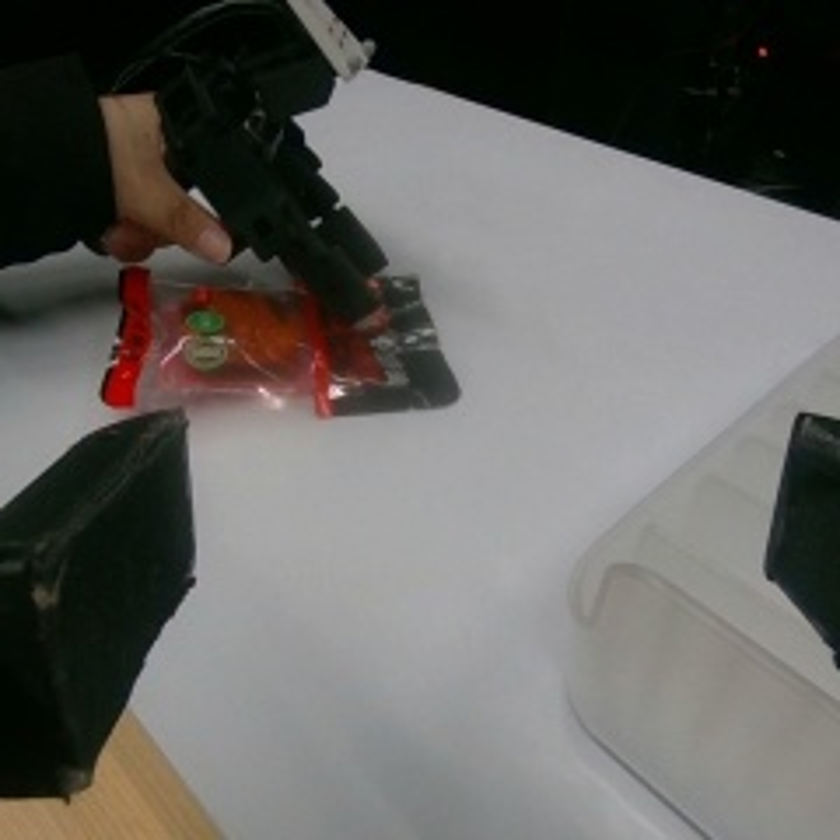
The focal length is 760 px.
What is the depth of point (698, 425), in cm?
33.6
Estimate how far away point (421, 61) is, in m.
1.50
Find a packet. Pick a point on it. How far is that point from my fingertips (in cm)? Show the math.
Where the fingertips would meet: at (464, 464), depth ≈ 11.2 cm
Packet: at (218, 341), depth ≈ 35.1 cm
Ahead = object depth − fingertip depth = 35.1 − 11.2 = 23.9 cm
Right of the fingertips ≈ -9.5 cm
Down from the fingertips ≈ -4.3 cm
Straight-line distance = √(ahead² + right² + down²) = √(23.9² + (-9.5)² + (-4.3)²) = 26.1 cm
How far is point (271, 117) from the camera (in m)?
0.34
